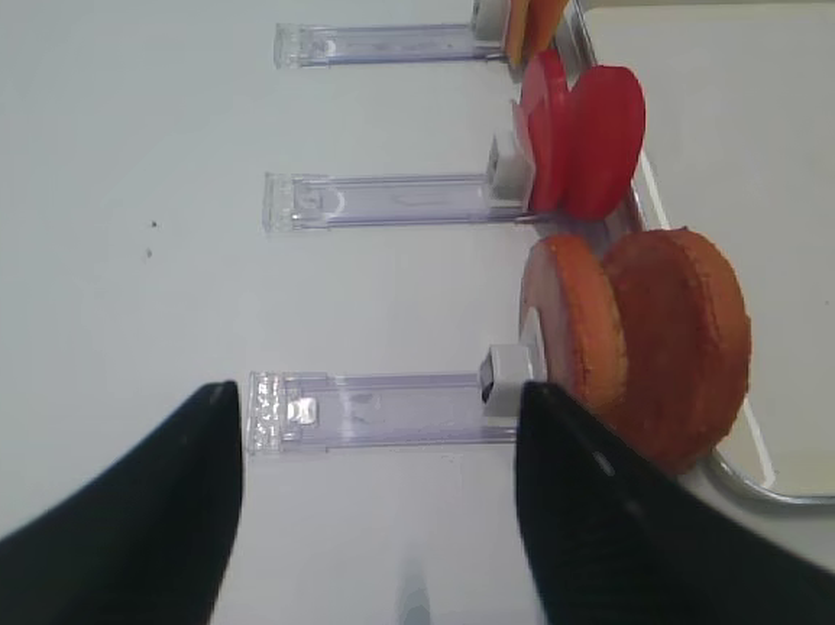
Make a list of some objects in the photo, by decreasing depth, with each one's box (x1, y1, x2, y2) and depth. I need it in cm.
- clear plastic rail: [275, 23, 504, 68]; 48.7 cm
- clear plastic rail: [263, 174, 550, 231]; 40.5 cm
- red toy slice: [515, 49, 569, 213]; 35.8 cm
- red toy slice: [563, 65, 645, 220]; 34.0 cm
- clear plastic rail: [246, 373, 517, 454]; 33.1 cm
- brown round toy slice: [602, 230, 751, 473]; 26.2 cm
- brown round toy slice: [520, 234, 628, 412]; 25.3 cm

